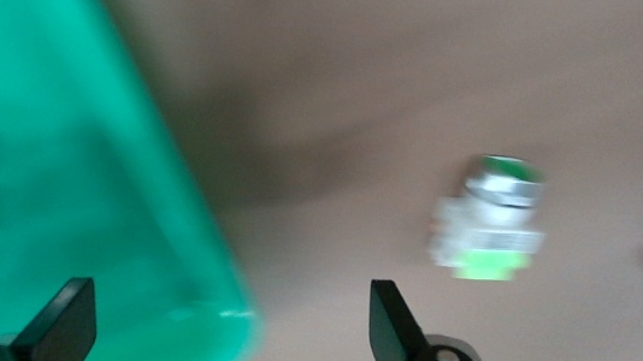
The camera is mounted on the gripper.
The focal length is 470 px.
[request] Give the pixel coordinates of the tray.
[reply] (54, 95)
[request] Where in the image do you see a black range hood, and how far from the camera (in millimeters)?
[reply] I can't see the black range hood here.
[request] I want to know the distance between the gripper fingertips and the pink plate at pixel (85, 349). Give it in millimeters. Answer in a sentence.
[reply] This image doesn't seem to have a pink plate in it.
